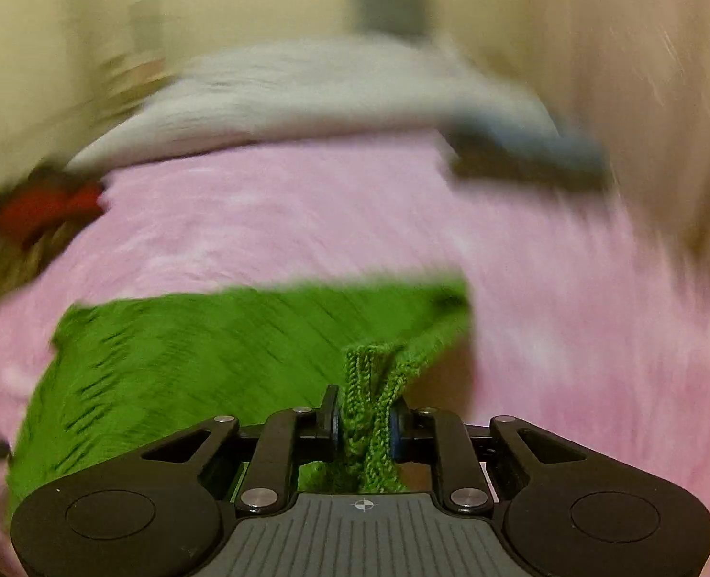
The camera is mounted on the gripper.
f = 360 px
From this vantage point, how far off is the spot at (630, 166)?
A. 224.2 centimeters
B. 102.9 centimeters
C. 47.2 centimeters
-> B
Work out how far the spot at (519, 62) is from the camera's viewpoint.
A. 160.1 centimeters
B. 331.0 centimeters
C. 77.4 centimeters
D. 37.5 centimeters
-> A
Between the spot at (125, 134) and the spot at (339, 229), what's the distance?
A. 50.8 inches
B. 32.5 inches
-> B
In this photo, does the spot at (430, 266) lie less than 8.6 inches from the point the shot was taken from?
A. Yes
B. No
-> B
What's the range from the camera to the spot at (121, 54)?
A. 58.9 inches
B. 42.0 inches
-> A
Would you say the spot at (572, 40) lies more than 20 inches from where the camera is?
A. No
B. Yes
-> B
